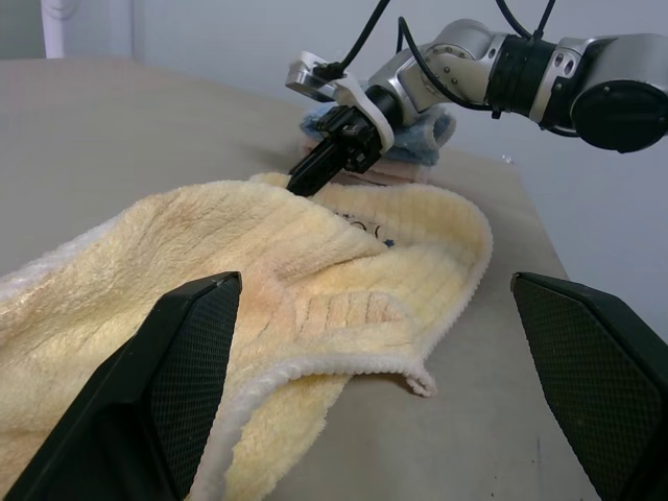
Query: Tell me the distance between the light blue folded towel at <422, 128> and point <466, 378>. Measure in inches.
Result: about 9.5 inches
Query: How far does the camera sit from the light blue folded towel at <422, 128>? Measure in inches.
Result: about 14.9 inches
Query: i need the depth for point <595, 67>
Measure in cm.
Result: about 28.3 centimetres
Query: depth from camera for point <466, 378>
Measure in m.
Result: about 0.223 metres
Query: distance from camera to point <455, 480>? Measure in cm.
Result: about 17.3 centimetres
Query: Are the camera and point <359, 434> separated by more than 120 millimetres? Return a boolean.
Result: true
